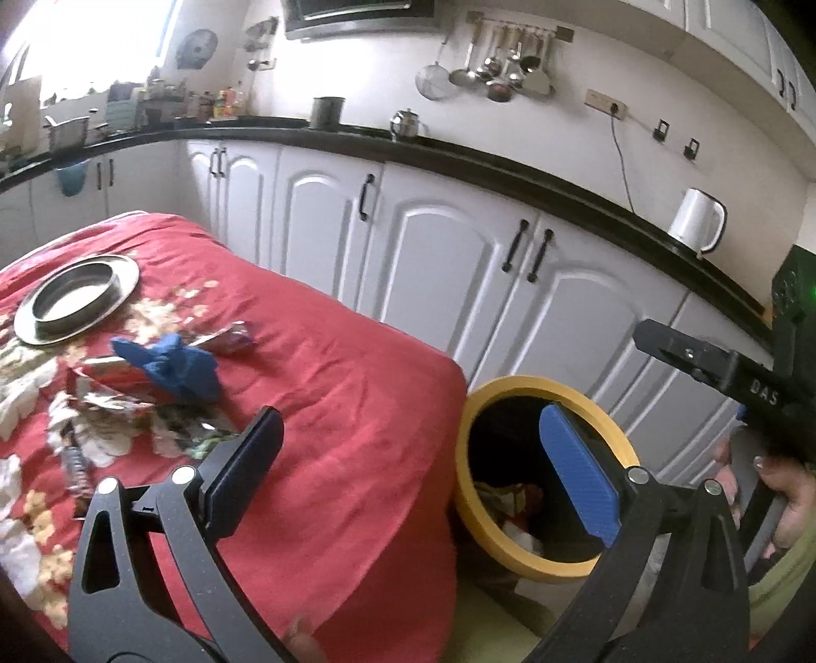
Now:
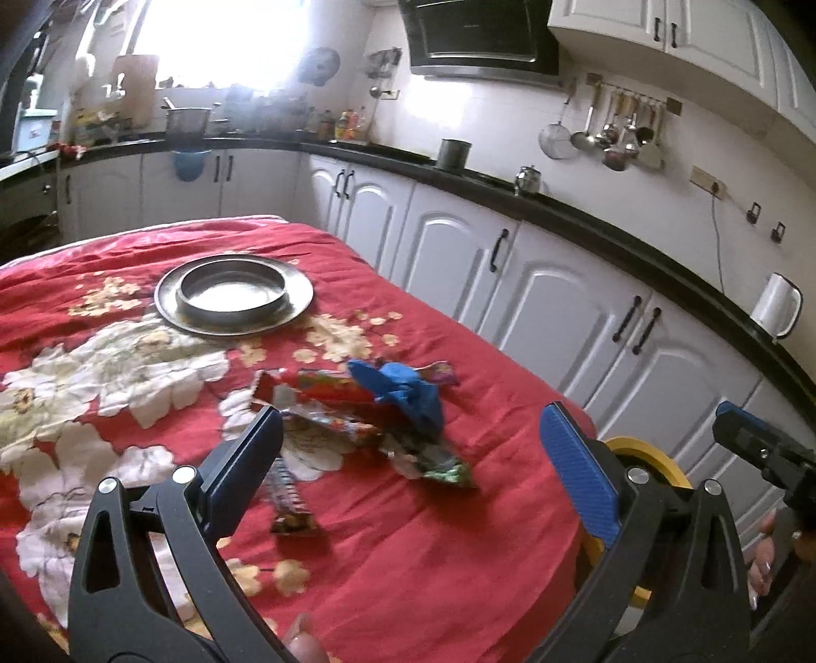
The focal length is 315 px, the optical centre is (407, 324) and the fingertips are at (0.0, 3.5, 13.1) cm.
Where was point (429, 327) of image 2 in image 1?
[243, 289]
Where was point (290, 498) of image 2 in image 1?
[80, 484]
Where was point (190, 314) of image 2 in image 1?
[38, 329]
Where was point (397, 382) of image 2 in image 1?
[156, 353]
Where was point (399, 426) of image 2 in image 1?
[166, 400]
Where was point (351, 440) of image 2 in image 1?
[129, 422]
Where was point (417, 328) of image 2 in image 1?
[230, 292]
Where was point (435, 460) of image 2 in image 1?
[193, 435]
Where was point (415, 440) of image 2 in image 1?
[183, 414]
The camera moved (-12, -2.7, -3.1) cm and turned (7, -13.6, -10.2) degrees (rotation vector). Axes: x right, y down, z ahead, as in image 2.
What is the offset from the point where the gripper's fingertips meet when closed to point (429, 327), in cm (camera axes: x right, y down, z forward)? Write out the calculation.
Same point in image 1: (243, 289)
Lens distortion: too large to triangulate
Depth by eye ≈ 37.4 cm
Right of the camera = (x − centre x) × depth ÷ focal length = (429 − 407) × 37.4 ÷ 315 = 2.6 cm
Down from the camera = (y − centre y) × depth ÷ focal length = (327 − 324) × 37.4 ÷ 315 = 0.4 cm
Offset = (right, down, depth) − fingertips = (2.6, 0.4, 37.4) − (0.0, 3.5, 13.1) = (2.6, -3.1, 24.3) cm
Would the fingertips close on that exact spot? no
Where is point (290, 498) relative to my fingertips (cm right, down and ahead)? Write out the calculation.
Same point in image 1: (80, 484)
Lens distortion: too large to triangulate
Depth by eye ≈ 15.4 cm
Right of the camera ≈ -6.8 cm
Down from the camera ≈ 10.2 cm
Offset = (right, down, depth) − fingertips = (-6.8, 10.2, 15.4) − (0.0, 3.5, 13.1) = (-6.8, 6.7, 2.3) cm
Would the fingertips close on that exact spot? no
